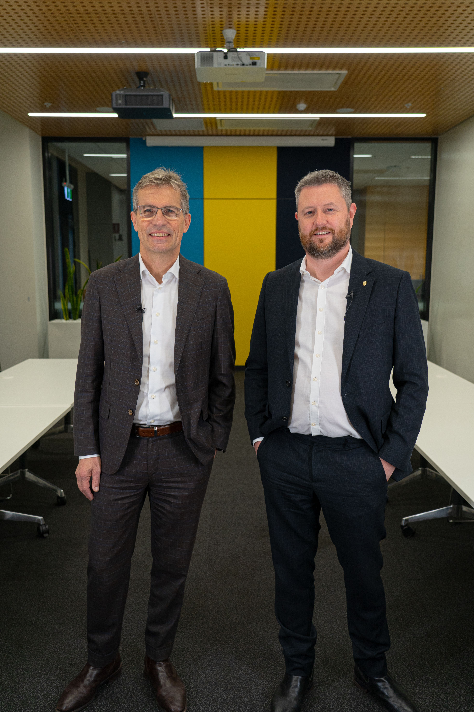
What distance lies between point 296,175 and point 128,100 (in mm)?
3390

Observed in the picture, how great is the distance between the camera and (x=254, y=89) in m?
5.02

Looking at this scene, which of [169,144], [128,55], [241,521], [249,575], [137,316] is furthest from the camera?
[169,144]

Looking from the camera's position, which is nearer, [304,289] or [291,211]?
[304,289]

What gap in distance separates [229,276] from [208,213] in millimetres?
933

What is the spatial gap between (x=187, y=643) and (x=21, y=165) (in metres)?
6.49

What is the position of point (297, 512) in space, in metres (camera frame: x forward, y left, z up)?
(1.81, -0.20, -0.53)

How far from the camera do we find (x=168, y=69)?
15.8 ft

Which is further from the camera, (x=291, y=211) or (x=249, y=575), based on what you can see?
(x=291, y=211)

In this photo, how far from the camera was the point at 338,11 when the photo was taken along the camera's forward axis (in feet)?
12.0

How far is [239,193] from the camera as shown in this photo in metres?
7.61

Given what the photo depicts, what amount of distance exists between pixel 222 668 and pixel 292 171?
670cm

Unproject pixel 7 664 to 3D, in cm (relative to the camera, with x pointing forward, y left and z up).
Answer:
(207, 89, -119)

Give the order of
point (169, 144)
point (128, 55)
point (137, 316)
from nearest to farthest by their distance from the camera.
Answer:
point (137, 316)
point (128, 55)
point (169, 144)

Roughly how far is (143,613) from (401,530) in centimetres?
160

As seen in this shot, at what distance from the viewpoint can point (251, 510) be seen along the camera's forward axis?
3439mm

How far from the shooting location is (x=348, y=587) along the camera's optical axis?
182 centimetres

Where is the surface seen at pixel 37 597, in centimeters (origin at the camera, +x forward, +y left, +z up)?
(251, 93, -113)

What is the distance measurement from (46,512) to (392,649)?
7.36ft

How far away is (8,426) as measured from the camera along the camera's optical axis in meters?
2.75

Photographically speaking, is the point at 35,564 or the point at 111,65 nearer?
the point at 35,564

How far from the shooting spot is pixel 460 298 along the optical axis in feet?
20.7

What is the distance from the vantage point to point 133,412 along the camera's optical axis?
1.75 m
